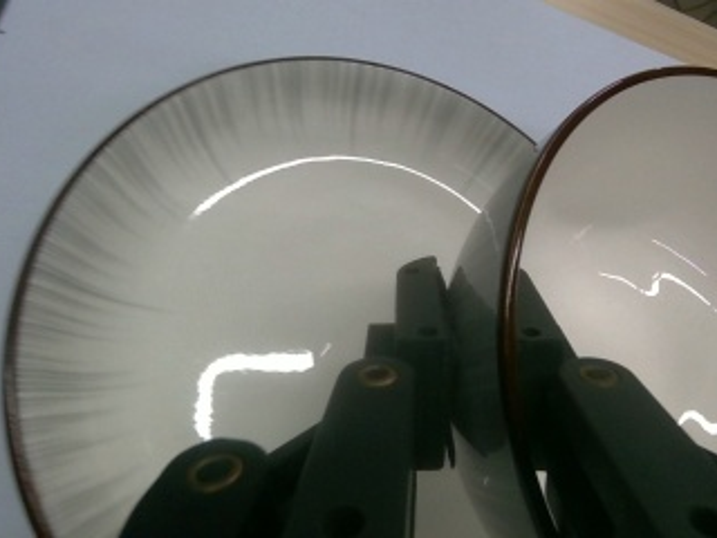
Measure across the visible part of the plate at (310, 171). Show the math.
Real size ~ 15.2 cm
Edges: (24, 493), (392, 70)
Size in the image = sqrt((392 - 24)**2 + (493 - 70)**2) = 561 px
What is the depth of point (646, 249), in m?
0.16
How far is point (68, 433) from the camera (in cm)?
10.2
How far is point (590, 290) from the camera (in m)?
0.16
